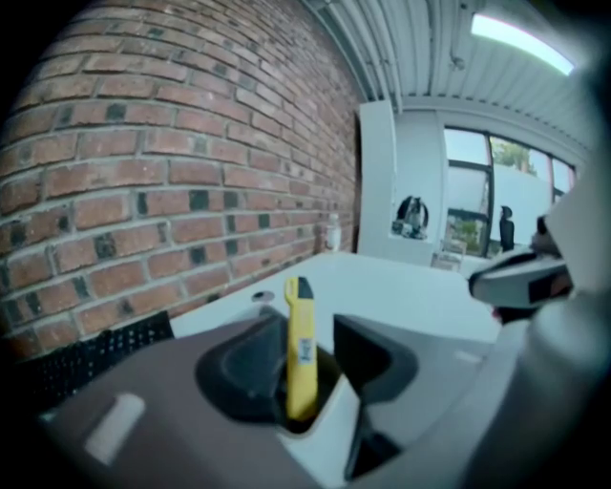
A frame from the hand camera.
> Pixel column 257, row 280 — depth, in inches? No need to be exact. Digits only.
16
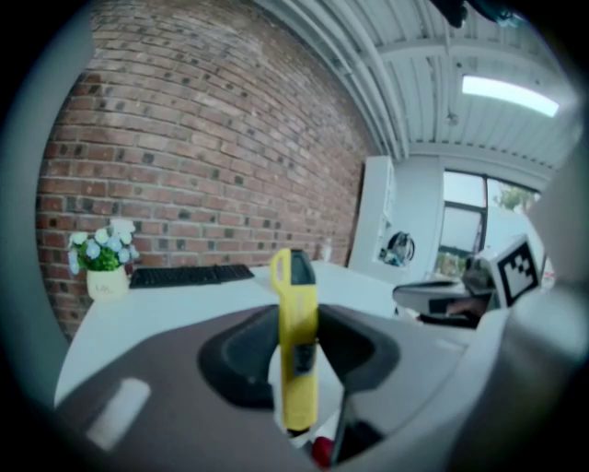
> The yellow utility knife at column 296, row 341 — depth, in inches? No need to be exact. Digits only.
4
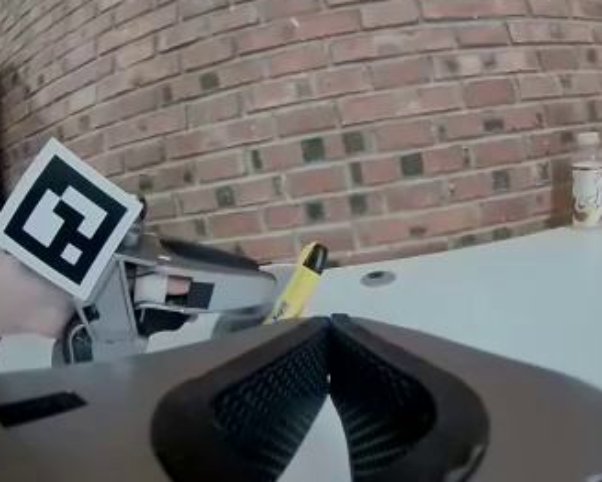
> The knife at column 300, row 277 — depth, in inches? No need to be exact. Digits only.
11
